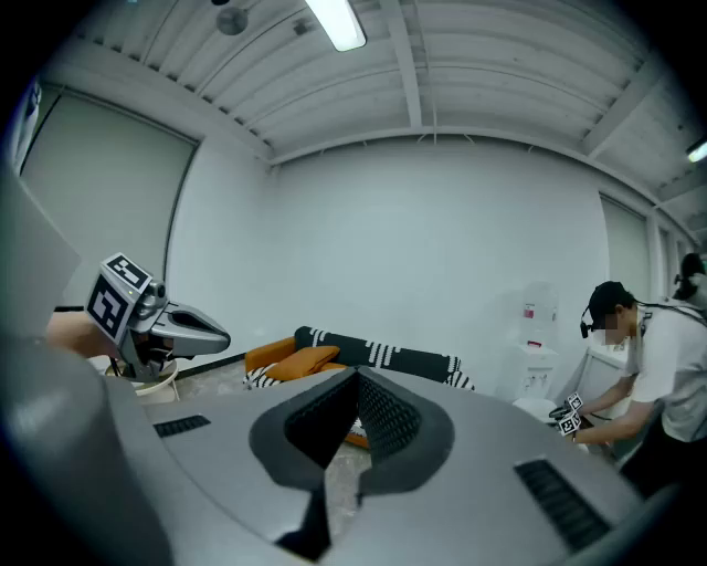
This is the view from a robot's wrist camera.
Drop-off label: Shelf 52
Prompt: need distance the spot at (438, 320) to the cushions seen at (299, 363)
Answer in metres. No need to be exact.
Response: 1.1 metres

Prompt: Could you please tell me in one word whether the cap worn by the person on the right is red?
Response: Black

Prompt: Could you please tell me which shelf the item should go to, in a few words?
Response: Shelf 52

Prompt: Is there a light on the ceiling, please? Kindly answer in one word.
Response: Yes

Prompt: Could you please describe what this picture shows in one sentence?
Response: A wide-angle view over a grey gripper shows a white-walled room with a sofa, a water dispenser, a person in a cap on the right, and another gripper with black-and-white markers on the left.

